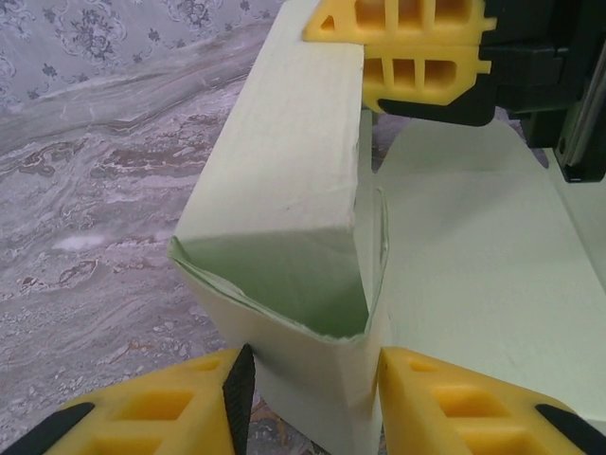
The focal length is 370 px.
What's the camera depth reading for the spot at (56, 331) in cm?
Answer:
18.8
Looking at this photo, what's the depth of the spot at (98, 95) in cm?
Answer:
36.9
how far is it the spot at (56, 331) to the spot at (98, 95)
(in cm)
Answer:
27.1
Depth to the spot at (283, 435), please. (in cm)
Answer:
14.3
